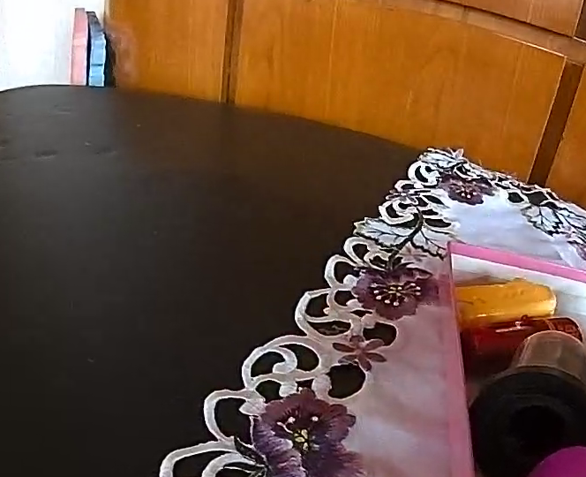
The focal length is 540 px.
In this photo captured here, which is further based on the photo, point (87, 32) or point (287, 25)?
point (87, 32)

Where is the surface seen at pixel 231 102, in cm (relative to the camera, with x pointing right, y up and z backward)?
(-7.7, 17.2, -66.5)

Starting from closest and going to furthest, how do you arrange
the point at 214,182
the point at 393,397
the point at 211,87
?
the point at 393,397 → the point at 214,182 → the point at 211,87

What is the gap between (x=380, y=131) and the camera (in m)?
0.595

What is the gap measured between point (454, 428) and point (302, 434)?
62 mm

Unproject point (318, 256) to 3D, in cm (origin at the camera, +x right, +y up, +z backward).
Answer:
(1.6, -1.1, -33.8)

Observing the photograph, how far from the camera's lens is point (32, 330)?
259mm

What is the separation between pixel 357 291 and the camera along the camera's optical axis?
30.7 centimetres

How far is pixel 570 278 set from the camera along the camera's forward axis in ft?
0.992

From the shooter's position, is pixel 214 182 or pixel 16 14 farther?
pixel 16 14

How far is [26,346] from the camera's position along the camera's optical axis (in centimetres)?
24.8

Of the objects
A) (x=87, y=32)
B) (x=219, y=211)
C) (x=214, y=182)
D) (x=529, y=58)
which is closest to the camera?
(x=219, y=211)

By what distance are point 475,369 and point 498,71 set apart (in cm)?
37.8

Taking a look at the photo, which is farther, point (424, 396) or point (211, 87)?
point (211, 87)

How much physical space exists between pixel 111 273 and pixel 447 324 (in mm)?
190

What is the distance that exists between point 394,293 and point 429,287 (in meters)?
0.024

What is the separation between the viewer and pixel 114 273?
1.009ft

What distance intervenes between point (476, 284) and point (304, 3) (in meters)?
0.407

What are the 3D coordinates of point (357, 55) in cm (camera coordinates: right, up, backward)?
(6.6, 20.4, -57.1)

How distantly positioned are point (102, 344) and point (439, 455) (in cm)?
16.7

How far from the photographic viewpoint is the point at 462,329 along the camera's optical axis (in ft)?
0.828

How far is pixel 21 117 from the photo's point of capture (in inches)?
23.46

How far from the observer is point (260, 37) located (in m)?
0.612
